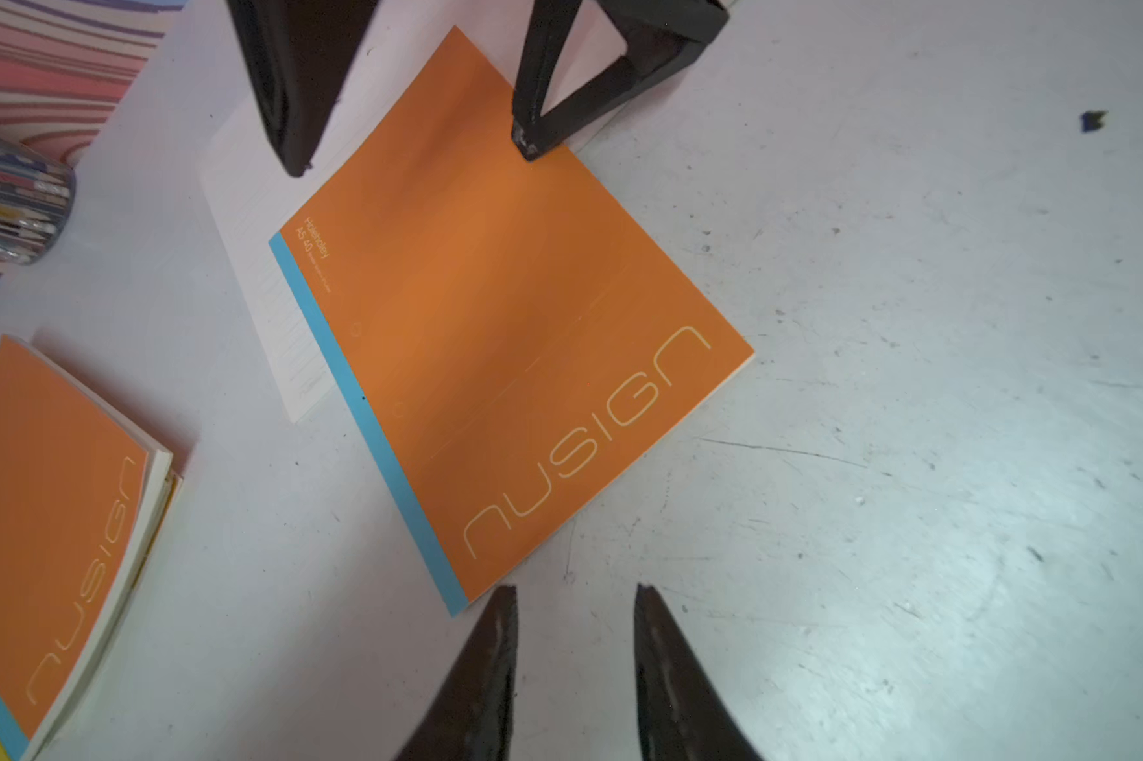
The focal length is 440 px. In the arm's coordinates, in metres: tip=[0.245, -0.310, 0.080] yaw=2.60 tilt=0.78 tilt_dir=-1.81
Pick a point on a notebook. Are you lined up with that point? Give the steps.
Notebook: at (519, 338)
Where the gripper would land if it went straight down: (625, 566)
Offset right in the image ≈ -0.043 m
Offset up in the image ≈ 0.085 m
Image right, in the arm's axes = (cos(yaw), sin(yaw)) = (cos(2.60), sin(2.60)) = (-0.857, 0.516)
Image up, in the arm's axes = (-sin(yaw), cos(yaw)) = (-0.516, -0.857)
Move = offset right × image right + offset up × image up = -0.043 × (-0.857, 0.516) + 0.085 × (-0.516, -0.857) = (-0.007, -0.095) m
Goal = tip + move = (0.245, -0.310) + (-0.007, -0.095) = (0.238, -0.405) m
Distance to move = √((-0.007)² + (-0.095)²) = 0.095 m
Lined up (within 0.02 m)? 0.095 ≥ 0.02, so no
